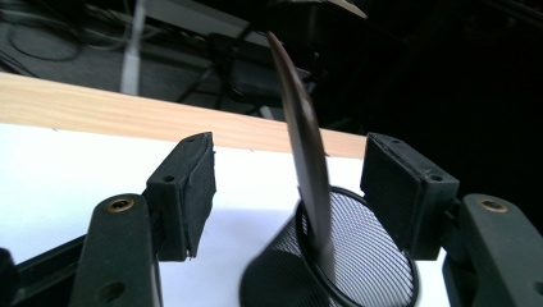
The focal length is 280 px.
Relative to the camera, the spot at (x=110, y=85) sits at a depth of 1.27m.
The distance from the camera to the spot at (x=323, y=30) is 0.90m.
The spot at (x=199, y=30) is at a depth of 1.44m.
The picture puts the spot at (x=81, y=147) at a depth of 0.25m.
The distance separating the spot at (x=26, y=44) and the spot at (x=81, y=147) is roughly 1.40m.
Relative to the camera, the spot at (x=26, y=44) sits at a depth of 1.21m.
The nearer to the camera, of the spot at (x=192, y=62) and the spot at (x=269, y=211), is the spot at (x=269, y=211).
